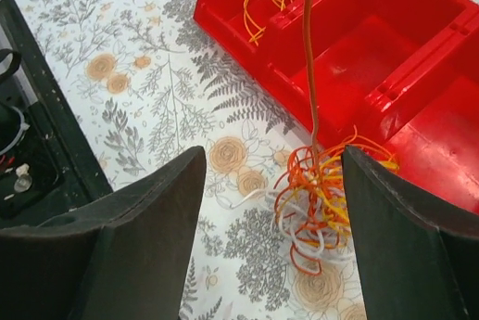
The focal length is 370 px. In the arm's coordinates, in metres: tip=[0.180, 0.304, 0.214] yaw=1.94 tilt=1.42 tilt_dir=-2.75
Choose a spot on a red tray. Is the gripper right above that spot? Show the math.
Red tray: pixel (435, 78)
Going straight down, the gripper lands at: (311, 246)
Offset right in the picture ≈ 0.119 m
Offset up in the picture ≈ 0.127 m
Picture right, in the arm's axes = (cos(yaw), sin(yaw)) = (cos(1.94), sin(1.94)) = (-0.361, 0.933)
Picture up, in the arm's axes = (-sin(yaw), cos(yaw)) = (-0.933, -0.361)
Move = offset right × picture right + offset up × picture up = 0.119 × (-0.361, 0.933) + 0.127 × (-0.933, -0.361) = (-0.161, 0.065) m
New position = tip + move = (0.180, 0.304) + (-0.161, 0.065) = (0.019, 0.369) m
Length of the move = √((-0.161)² + 0.065²) = 0.174 m
Lined up (within 0.02 m)? 0.174 ≥ 0.02, so no
